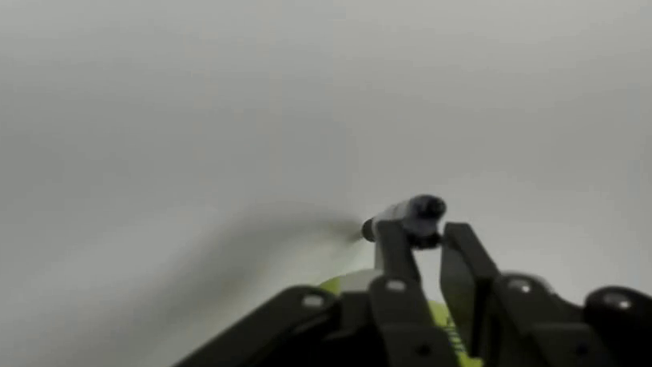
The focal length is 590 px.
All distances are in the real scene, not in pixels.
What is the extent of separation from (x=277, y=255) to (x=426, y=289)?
115 millimetres

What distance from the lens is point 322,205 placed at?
0.264m

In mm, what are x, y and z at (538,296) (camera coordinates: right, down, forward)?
(45, 24, 124)

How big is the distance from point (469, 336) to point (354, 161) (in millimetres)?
140

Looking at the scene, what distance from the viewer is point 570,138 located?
0.420 m

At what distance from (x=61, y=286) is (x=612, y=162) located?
433 millimetres

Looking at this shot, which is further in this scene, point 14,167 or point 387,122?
point 387,122

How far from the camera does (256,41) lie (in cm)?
22.6

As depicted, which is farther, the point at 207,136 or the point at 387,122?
the point at 387,122

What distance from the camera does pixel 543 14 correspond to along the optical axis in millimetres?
369

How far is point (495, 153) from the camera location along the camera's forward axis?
1.169 ft

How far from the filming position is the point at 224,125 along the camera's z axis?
0.222 meters

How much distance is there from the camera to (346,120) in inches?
10.45

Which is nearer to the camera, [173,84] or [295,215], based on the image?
[173,84]

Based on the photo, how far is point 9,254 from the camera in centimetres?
17.7

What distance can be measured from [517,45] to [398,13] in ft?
0.361

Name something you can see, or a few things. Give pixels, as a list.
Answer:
- pen (407, 211)

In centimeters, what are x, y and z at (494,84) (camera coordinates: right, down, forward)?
(9.8, -5.8, 34.3)
